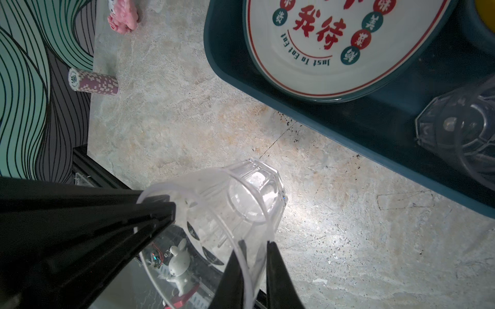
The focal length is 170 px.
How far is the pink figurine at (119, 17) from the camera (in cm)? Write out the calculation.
True size ≈ 5.9 cm
Edge pixels: (107, 17), (138, 17)
Size in the image = 138 - 107 = 31 px
Distance from the camera = focal length * true size / size in the image = 170 * 5.9 / 31 = 32.4 cm
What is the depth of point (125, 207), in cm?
9.1
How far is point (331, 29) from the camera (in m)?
0.19
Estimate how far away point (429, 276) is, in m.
0.21
